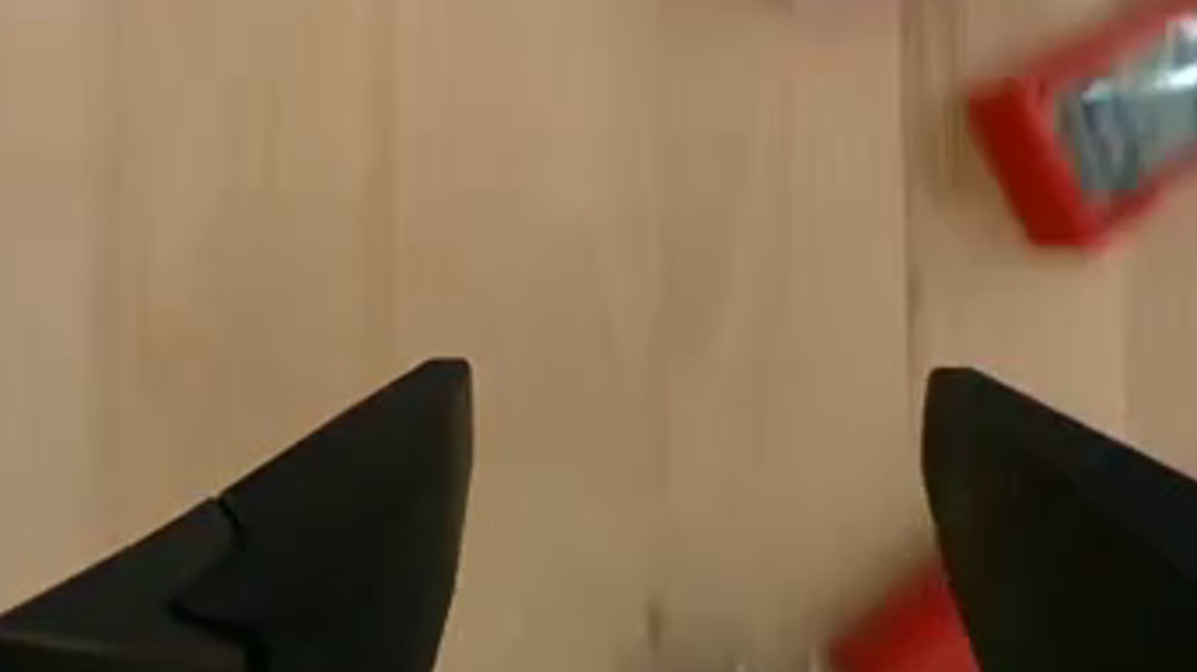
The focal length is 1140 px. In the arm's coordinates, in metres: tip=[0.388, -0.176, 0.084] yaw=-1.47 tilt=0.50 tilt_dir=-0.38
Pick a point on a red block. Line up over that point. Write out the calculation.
Red block: pixel (908, 670)
Where the gripper would land: (527, 372)
Offset right in the picture ≈ 0.063 m
Offset up in the picture ≈ -0.051 m
Picture right, in the arm's axes = (cos(yaw), sin(yaw)) = (cos(-1.47), sin(-1.47)) = (0.101, -0.995)
Picture up, in the arm's axes = (-sin(yaw), cos(yaw)) = (0.995, 0.101)
Move = offset right × picture right + offset up × picture up = 0.063 × (0.101, -0.995) + (-0.051) × (0.995, 0.101) = (-0.044, -0.068) m
Target = tip + move = (0.388, -0.176) + (-0.044, -0.068) = (0.344, -0.244) m
Length of the move = √((-0.044)² + (-0.068)²) = 0.081 m
Lined up before moving (within 0.02 m)? 0.081 ≥ 0.02, so no
